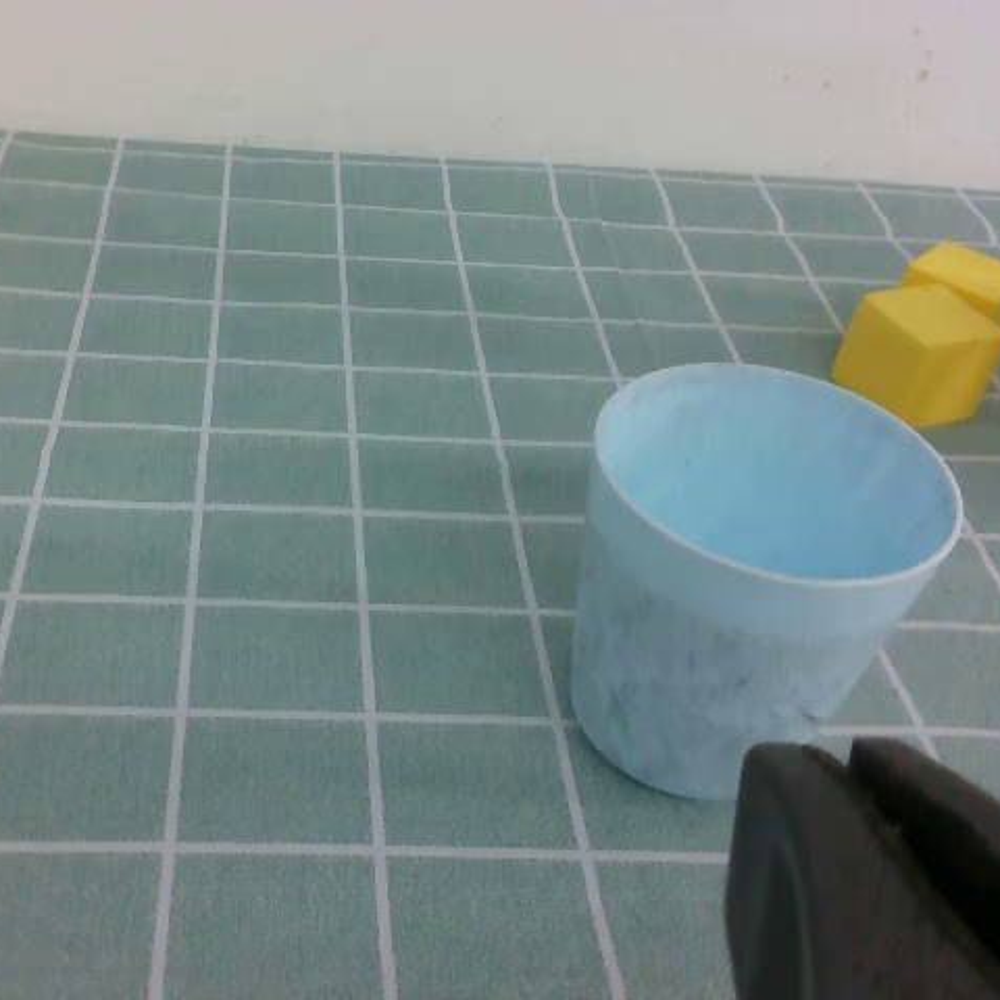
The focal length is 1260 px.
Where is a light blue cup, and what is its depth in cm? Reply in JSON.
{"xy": [759, 573], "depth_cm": 25.2}
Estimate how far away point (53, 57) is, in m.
0.553
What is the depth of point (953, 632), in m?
0.362
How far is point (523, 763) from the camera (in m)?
0.313
